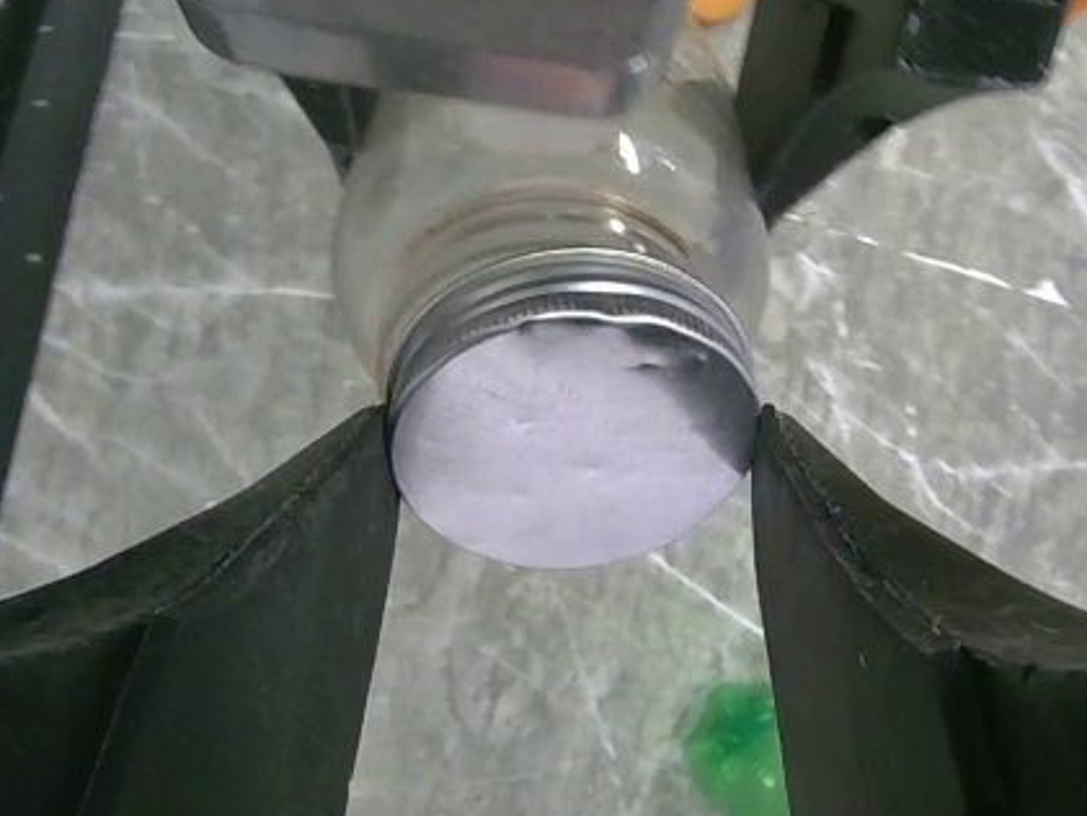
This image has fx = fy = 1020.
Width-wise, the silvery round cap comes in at 2.0 inches.
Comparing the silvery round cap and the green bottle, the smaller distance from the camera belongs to the silvery round cap.
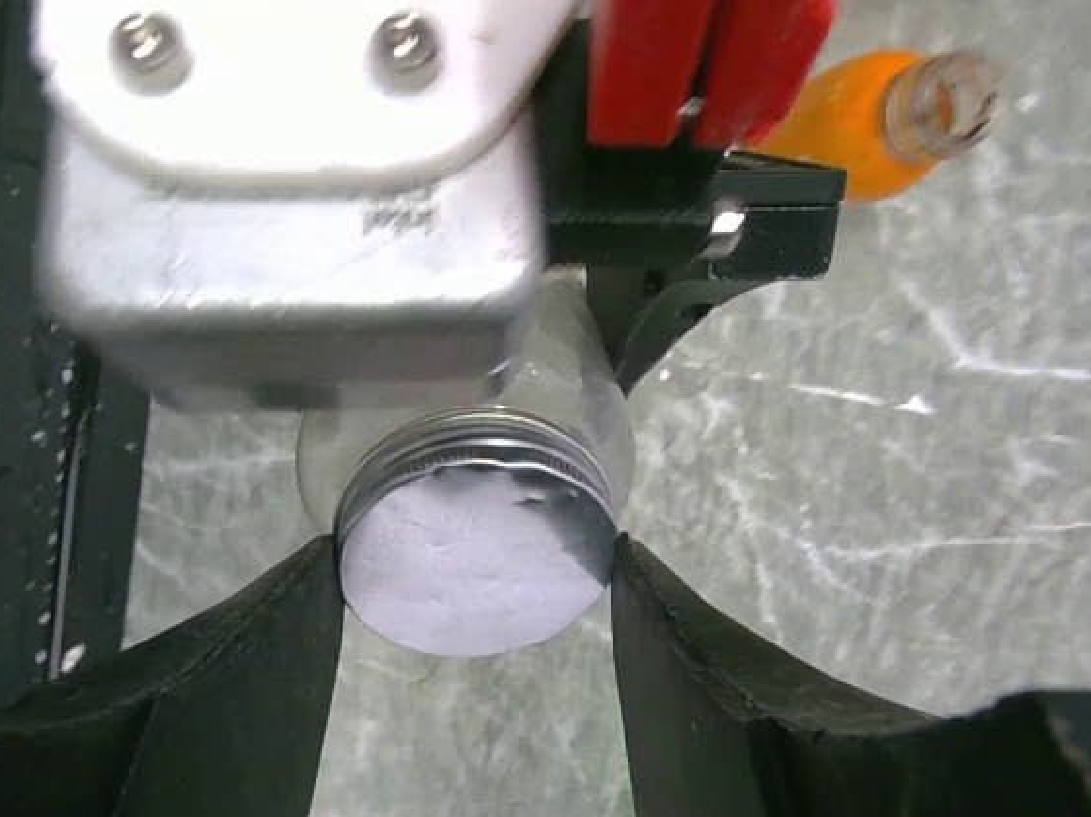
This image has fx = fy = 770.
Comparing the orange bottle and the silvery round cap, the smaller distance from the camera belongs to the silvery round cap.
